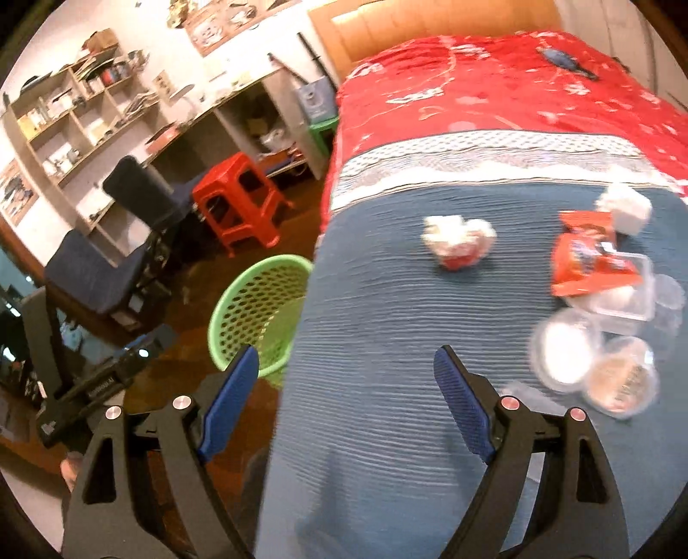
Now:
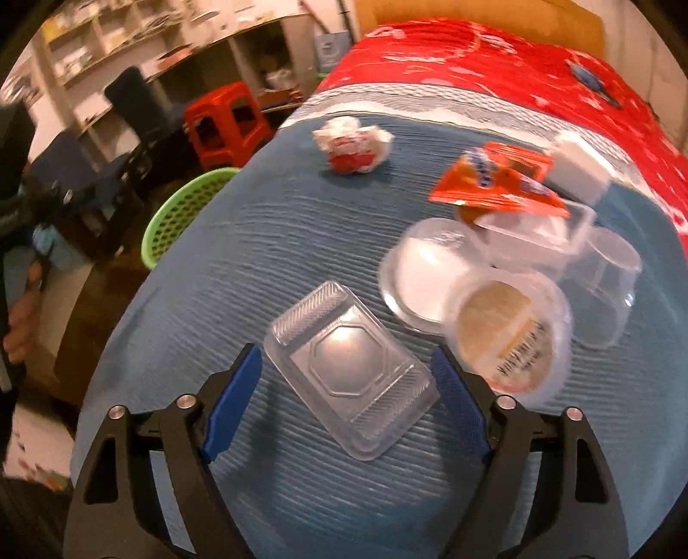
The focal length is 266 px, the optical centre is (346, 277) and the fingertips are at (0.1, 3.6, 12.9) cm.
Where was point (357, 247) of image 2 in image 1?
[505, 343]
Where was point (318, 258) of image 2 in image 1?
[482, 363]
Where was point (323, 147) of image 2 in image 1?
[439, 252]
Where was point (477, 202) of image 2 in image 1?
[587, 290]
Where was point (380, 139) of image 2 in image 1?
[486, 235]
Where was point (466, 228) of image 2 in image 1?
[584, 312]
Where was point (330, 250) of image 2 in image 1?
[487, 353]
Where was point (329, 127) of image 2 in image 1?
[436, 229]
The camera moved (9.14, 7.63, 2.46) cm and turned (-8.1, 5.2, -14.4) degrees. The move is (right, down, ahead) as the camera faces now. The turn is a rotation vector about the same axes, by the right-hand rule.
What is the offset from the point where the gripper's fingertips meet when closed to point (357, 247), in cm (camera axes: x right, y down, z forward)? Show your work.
In image 1: (505, 343)
Lens distortion: too large to triangulate
Depth ~ 17.8 cm
Right of the camera = (x - centre x) * depth / focal length = (357 - 346) * 17.8 / 266 = 0.7 cm
Down from the camera = (y - centre y) * depth / focal length = (247 - 277) * 17.8 / 266 = -2.0 cm
From the fingertips = (right, down, depth) - fingertips = (0.7, -2.0, 17.8) - (0.1, 3.6, 12.9) = (0.6, -5.6, 4.9) cm
If I closed now, would that point be between the fingertips? no
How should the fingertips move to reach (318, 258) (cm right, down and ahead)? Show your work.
In image 1: (482, 363)
Lens distortion: too large to triangulate
Depth ~ 17.5 cm
Right of the camera = (x - centre x) * depth / focal length = (318 - 346) * 17.5 / 266 = -1.8 cm
Down from the camera = (y - centre y) * depth / focal length = (258 - 277) * 17.5 / 266 = -1.2 cm
From the fingertips = (right, down, depth) - fingertips = (-1.8, -1.2, 17.5) - (0.1, 3.6, 12.9) = (-1.9, -4.8, 4.6) cm
If I closed now, would that point be between the fingertips? no
